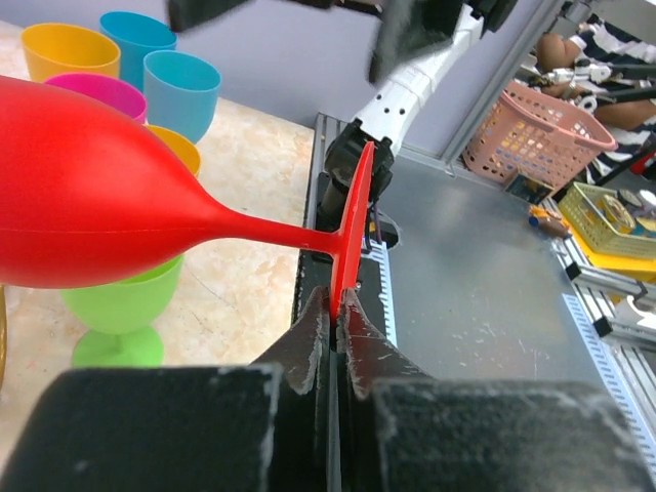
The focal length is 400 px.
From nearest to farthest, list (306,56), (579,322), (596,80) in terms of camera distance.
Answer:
(579,322)
(306,56)
(596,80)

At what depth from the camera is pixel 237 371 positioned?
3.5 cm

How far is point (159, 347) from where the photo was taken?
38.7 centimetres

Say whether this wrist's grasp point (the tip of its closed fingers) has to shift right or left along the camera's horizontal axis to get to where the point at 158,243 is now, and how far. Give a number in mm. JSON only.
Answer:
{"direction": "left", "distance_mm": 63}

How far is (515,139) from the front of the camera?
2.687 feet

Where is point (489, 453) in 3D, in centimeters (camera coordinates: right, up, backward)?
(1.2, -1.6, -3.0)

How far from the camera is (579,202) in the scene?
44.79 inches

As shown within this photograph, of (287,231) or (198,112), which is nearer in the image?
(287,231)

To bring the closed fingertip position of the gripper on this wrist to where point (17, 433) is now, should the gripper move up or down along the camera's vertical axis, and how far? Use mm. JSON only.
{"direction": "down", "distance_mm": 125}

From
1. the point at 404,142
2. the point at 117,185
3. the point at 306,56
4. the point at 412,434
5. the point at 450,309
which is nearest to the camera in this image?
the point at 412,434

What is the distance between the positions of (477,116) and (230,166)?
0.506 m

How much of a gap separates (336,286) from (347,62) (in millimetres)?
710

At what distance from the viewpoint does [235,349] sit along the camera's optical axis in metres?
0.417

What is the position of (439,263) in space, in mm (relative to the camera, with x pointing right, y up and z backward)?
(166, -27, -629)

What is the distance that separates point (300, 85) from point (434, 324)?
520 mm

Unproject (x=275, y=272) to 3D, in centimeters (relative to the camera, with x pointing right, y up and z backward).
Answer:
(-7.3, -3.2, -50.6)

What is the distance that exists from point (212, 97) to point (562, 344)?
0.596 metres

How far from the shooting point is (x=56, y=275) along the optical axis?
0.136 metres

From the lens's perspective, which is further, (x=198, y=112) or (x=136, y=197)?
(x=198, y=112)

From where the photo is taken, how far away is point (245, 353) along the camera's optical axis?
1.373 ft

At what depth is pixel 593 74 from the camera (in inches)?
53.08

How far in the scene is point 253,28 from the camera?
70.5 cm

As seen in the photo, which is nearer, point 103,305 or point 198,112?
point 103,305

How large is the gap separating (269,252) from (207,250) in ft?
0.257

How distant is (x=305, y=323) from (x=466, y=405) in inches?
3.04

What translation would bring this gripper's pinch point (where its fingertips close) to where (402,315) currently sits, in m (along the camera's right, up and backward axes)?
(0.090, -0.071, -0.379)

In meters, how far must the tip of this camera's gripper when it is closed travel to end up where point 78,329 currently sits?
0.334
